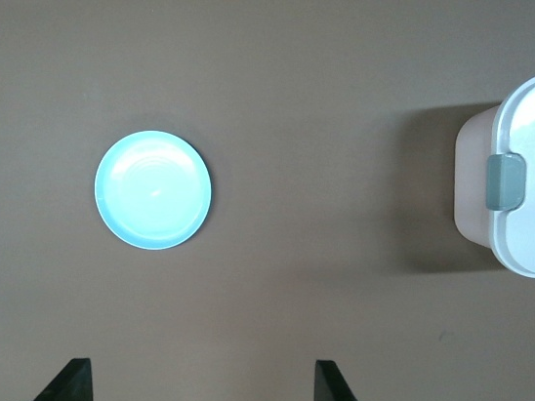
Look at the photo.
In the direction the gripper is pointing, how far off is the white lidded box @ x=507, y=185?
Approximately 27.5 cm.
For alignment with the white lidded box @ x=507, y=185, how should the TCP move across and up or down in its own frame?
In the tool frame, pointing the fingers straight at the white lidded box @ x=507, y=185 calls for a shift of 33.0 cm to the right and 9.9 cm up.
